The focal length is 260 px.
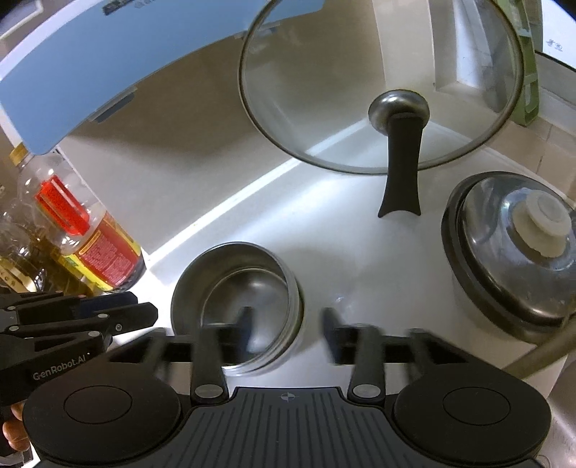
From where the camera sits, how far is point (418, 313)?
0.832 feet

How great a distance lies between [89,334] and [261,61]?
1.063 ft

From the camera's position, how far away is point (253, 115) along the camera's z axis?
29.1 cm

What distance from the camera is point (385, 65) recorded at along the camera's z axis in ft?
1.167

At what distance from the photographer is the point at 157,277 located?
34.8 cm

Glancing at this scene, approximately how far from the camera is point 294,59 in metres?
0.286

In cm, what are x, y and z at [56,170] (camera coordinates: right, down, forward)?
(-30.6, -10.4, 26.0)

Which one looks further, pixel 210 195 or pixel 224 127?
pixel 210 195

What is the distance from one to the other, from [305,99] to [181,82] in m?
0.175

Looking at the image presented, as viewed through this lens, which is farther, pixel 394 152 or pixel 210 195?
pixel 210 195

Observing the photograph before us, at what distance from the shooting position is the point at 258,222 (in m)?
0.393

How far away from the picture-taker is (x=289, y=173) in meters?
0.379

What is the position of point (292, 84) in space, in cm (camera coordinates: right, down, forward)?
(1.8, -21.4, 30.8)

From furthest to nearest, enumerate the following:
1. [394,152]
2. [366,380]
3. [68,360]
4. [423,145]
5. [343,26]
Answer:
1. [423,145]
2. [343,26]
3. [394,152]
4. [68,360]
5. [366,380]

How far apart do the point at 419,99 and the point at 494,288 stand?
18.3 cm

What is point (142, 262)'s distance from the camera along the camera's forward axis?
0.407 metres

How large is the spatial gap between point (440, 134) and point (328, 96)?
0.629 feet

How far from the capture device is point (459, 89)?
29.9 centimetres

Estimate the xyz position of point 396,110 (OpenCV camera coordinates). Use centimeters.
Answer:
(11.3, -12.9, 21.3)

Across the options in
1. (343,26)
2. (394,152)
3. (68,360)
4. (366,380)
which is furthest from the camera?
(343,26)

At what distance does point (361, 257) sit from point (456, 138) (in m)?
0.251

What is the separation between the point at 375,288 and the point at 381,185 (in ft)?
0.576

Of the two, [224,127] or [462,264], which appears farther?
[224,127]
